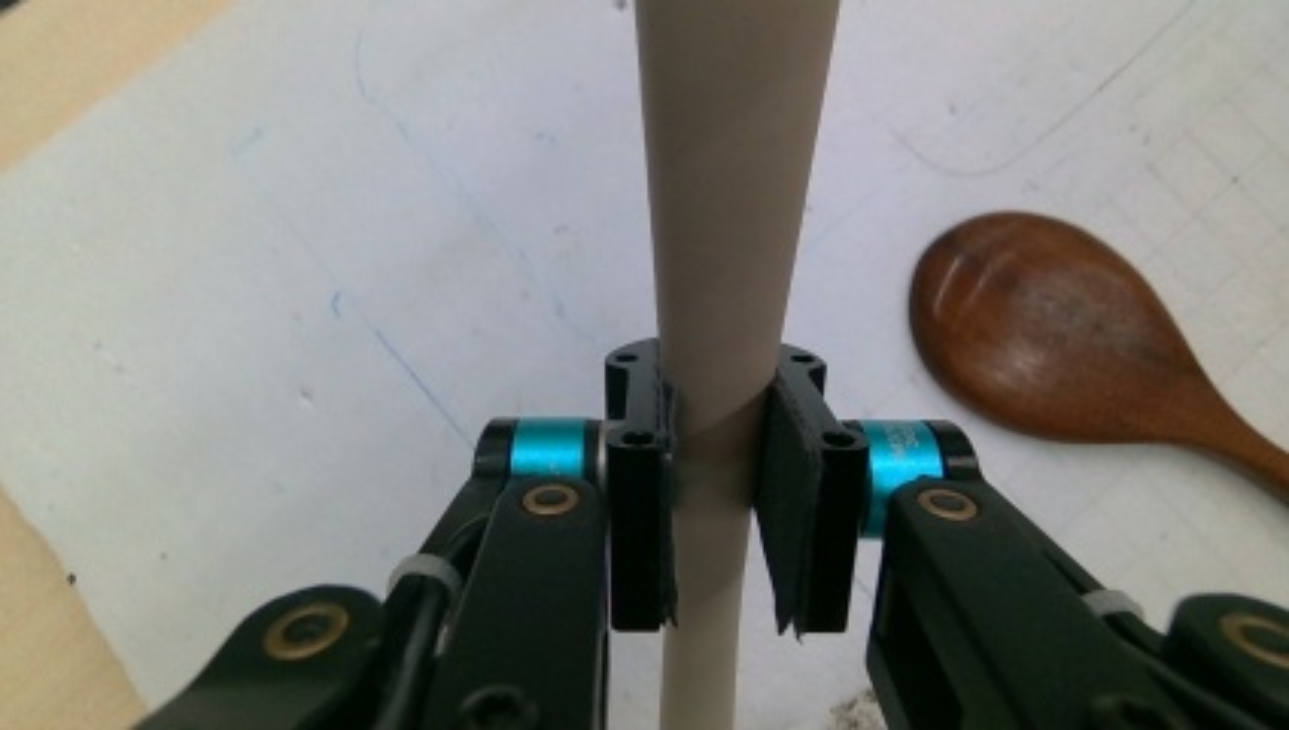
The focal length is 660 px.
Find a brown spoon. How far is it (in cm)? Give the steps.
Position in the image: (1050, 342)
Edge pixels: (1087, 442), (1132, 268)
Span in the image = sqrt((1132 - 1087)^2 + (442 - 268)^2) = 180 px
True span ≈ 6.0 cm
Depth = focal length * true span / span in the image = 660 * 6.0 / 180 = 22.0 cm
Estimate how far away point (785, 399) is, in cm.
8.4
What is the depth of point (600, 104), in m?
0.238
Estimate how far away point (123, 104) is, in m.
0.238
